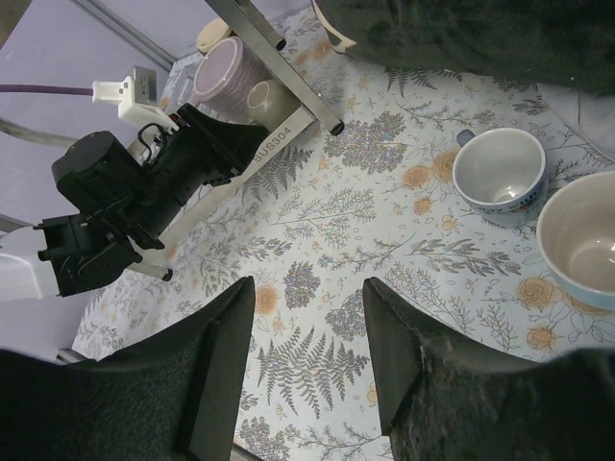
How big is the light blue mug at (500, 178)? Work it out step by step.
Physical size ≈ 8.3 cm
Edge pixels: (500, 129), (500, 225)
Apparent size = 225 - 129 = 96 px
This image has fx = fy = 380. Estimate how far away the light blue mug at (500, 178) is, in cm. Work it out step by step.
Depth = focal length * physical size / apparent size = 380 * 8.3 / 96 = 32.9 cm
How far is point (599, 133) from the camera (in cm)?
32.8
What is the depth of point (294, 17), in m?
0.685
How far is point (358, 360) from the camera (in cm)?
40.6
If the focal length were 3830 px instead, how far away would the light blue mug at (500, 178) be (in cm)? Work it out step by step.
Depth = focal length * physical size / apparent size = 3830 * 8.3 / 96 = 331.1 cm
